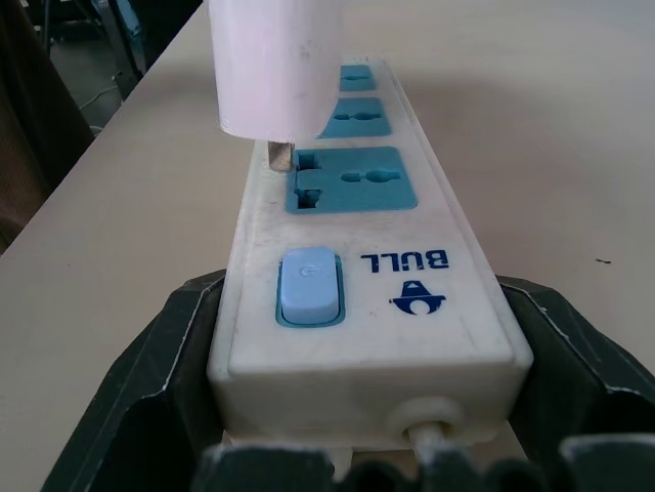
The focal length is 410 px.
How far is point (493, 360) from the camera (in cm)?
6.5
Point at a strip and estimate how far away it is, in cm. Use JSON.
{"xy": [408, 327], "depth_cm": 7.0}
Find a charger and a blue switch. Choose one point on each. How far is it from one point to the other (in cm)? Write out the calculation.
Charger: at (272, 68), depth ~ 7.4 cm
Blue switch: at (307, 285), depth ~ 7.4 cm
Difference in the image plane ~ 4.0 cm
Depth difference = 7.4 - 7.4 = 0.0 cm
Distance = sqrt(difference in the image plane**2 + depth difference**2) = sqrt(4.0**2 + 0.0**2) = 4.0 cm
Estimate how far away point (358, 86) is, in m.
0.16
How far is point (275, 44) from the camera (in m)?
0.07
